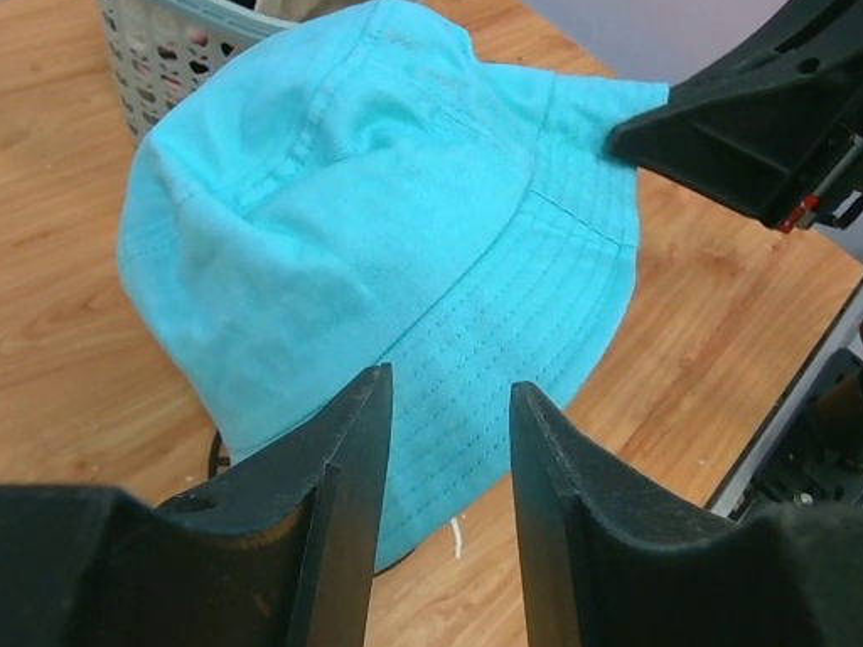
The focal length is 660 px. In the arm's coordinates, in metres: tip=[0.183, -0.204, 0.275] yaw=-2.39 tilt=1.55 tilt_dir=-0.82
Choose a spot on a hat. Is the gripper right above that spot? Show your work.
Hat: pixel (368, 194)
Spot straight below the gripper: (402, 480)
Gap right in the image ≈ -0.023 m
Gap up in the image ≈ 0.079 m
Image right, in the arm's axes = (cos(yaw), sin(yaw)) = (cos(-2.39), sin(-2.39)) = (-0.731, -0.683)
Image up, in the arm's axes = (-sin(yaw), cos(yaw)) = (0.683, -0.731)
Move = gap right · image right + gap up · image up = -0.023 · (-0.731, -0.683) + 0.079 · (0.683, -0.731) = (0.071, -0.042) m
Goal = tip + move = (0.183, -0.204) + (0.071, -0.042) = (0.254, -0.246) m
Length of the move = √(0.071² + (-0.042)²) = 0.082 m
Lined up (within 0.02 m)? 0.082 ≥ 0.02, so no
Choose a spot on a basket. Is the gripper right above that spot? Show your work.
Basket: pixel (174, 34)
Spot straight below the gripper: (402, 480)
Gap right in the image ≈ -0.147 m
Gap up in the image ≈ 0.288 m
Image right, in the arm's axes = (cos(yaw), sin(yaw)) = (cos(-2.39), sin(-2.39)) = (-0.731, -0.683)
Image up, in the arm's axes = (-sin(yaw), cos(yaw)) = (0.683, -0.731)
Move = gap right · image right + gap up · image up = -0.147 · (-0.731, -0.683) + 0.288 · (0.683, -0.731) = (0.304, -0.110) m
Goal = tip + move = (0.183, -0.204) + (0.304, -0.110) = (0.487, -0.314) m
Length of the move = √(0.304² + (-0.110)²) = 0.323 m
Lined up (within 0.02 m)? 0.323 ≥ 0.02, so no
